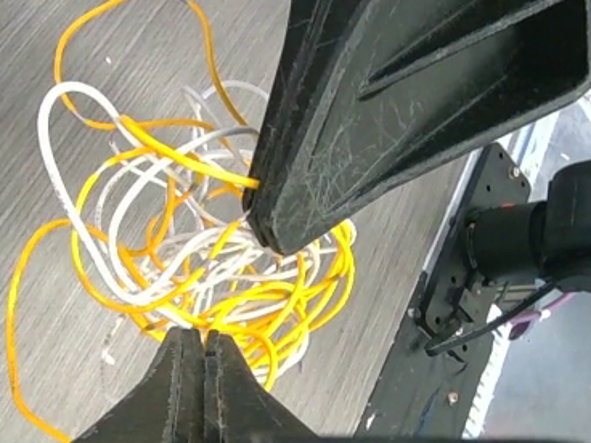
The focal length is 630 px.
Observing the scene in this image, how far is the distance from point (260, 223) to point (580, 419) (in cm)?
62.6

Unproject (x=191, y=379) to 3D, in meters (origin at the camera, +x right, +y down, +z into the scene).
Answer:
(-0.017, 0.027, 0.104)

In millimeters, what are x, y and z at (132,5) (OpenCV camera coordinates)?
(-99, -131, 381)

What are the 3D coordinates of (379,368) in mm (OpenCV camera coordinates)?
(62, 110, 477)

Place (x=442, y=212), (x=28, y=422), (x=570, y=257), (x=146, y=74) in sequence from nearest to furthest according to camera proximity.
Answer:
(x=28, y=422), (x=146, y=74), (x=570, y=257), (x=442, y=212)

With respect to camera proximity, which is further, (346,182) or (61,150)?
(61,150)

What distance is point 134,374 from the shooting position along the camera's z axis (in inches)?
13.61

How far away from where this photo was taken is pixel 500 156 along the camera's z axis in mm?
607

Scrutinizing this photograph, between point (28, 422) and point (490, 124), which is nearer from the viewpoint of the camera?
point (490, 124)

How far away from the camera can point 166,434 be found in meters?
0.08

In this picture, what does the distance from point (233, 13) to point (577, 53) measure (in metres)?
0.32

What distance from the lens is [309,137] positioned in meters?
0.13

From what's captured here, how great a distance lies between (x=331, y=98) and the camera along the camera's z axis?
12.7 cm

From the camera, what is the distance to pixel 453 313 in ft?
1.73

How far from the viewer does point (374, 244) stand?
0.49m

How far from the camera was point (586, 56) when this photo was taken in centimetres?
14.5

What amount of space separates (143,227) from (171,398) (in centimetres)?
27.9

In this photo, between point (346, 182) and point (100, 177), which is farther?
point (100, 177)

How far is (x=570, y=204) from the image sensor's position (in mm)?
469

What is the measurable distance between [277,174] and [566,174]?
40.3 cm

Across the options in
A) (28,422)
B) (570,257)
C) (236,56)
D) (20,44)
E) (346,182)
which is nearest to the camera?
(346,182)

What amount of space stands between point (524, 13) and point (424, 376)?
0.41 meters
